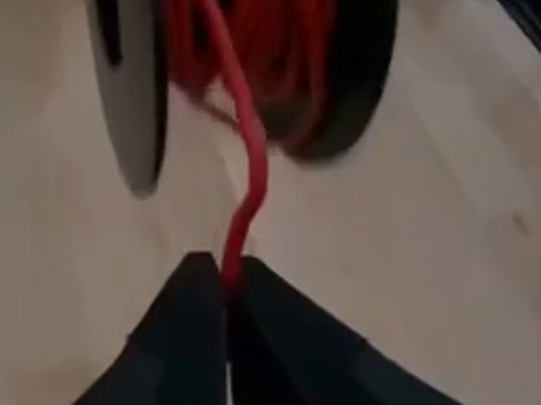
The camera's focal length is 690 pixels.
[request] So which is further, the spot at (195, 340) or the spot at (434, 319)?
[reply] The spot at (434, 319)
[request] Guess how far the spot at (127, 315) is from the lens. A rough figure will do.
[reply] About 0.30 m
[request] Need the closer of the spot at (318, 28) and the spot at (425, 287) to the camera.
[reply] The spot at (318, 28)
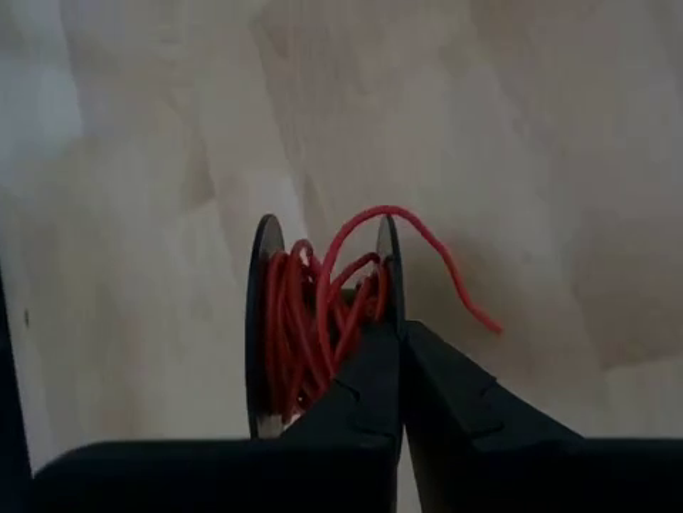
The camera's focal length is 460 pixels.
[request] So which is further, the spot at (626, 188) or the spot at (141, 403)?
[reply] The spot at (141, 403)
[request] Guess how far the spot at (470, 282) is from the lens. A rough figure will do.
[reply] About 0.15 m
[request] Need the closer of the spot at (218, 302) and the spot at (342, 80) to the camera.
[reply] The spot at (342, 80)
